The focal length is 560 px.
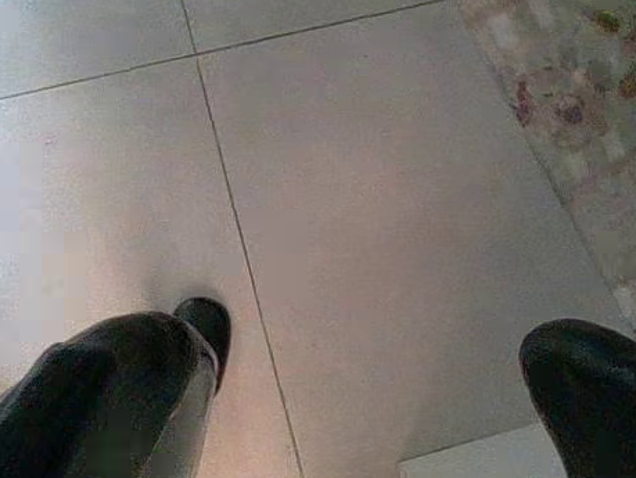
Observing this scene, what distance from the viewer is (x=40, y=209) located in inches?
23.78

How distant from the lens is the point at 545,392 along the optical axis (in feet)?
0.305

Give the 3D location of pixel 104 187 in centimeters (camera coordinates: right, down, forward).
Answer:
(-23.3, -5.6, 61.2)

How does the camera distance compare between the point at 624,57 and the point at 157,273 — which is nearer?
the point at 157,273

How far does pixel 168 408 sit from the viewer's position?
0.087 m

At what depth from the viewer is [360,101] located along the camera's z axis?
65.4 cm

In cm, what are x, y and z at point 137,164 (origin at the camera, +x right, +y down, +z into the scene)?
(-19.8, -8.2, 61.7)

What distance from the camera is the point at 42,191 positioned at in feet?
1.987

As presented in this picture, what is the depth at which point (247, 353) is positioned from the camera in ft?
2.029

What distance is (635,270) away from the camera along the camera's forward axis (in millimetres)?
700

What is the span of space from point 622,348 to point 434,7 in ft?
2.191

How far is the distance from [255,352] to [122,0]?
416 mm

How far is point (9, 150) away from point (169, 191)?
0.178 m

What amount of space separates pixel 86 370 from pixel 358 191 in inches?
22.97

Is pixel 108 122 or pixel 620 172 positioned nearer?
pixel 108 122

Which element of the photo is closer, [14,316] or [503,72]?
[14,316]

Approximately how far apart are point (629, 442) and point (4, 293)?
64.6 centimetres

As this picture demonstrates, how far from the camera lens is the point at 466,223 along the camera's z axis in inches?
25.88

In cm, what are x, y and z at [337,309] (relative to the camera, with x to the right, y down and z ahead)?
(2.2, 8.0, 63.1)

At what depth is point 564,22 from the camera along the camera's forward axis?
0.691 meters

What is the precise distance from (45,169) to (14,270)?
0.114m
